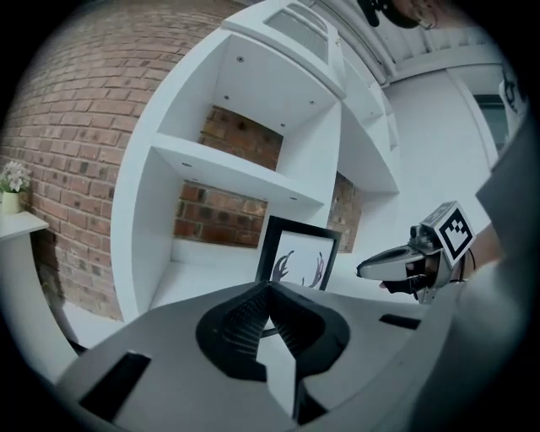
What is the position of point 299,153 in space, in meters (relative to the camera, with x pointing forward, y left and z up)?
(0.301, -0.078, 0.159)

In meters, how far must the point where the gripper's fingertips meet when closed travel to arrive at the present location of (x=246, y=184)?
0.145

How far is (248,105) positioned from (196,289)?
476 mm

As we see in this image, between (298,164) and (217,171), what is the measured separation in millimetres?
212

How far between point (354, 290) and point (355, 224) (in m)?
0.657

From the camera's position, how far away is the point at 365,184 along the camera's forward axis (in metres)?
0.628

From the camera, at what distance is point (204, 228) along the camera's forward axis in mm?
406

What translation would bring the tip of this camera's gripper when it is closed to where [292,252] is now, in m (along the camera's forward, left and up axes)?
(0.065, -0.024, 0.000)

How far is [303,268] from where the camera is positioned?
190 millimetres

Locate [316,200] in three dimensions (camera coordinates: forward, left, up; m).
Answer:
(0.200, -0.077, 0.024)

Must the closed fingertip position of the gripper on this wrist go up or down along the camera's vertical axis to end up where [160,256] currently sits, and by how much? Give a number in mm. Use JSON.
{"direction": "down", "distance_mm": 31}

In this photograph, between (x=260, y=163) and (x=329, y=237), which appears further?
(x=260, y=163)

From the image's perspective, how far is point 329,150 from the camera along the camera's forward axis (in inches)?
8.74

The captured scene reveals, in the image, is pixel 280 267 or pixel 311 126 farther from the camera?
pixel 311 126

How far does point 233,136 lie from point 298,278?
0.481 meters

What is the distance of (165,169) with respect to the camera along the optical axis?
0.508ft

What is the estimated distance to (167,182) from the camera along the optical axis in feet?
0.590

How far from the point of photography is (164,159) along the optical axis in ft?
0.443

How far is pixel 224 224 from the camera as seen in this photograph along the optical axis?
43.6cm

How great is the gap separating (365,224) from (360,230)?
0.051 metres

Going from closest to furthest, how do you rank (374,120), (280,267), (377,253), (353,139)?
(280,267), (353,139), (374,120), (377,253)

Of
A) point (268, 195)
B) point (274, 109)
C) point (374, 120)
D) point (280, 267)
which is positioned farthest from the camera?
point (374, 120)

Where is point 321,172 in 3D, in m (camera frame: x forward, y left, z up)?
(0.232, -0.101, 0.084)

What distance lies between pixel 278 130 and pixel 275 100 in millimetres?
121

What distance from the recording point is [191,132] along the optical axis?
21.2 centimetres

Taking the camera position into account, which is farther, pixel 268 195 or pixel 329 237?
pixel 268 195

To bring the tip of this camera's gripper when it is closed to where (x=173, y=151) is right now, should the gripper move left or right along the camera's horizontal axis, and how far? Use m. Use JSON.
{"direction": "left", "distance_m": 0.107}
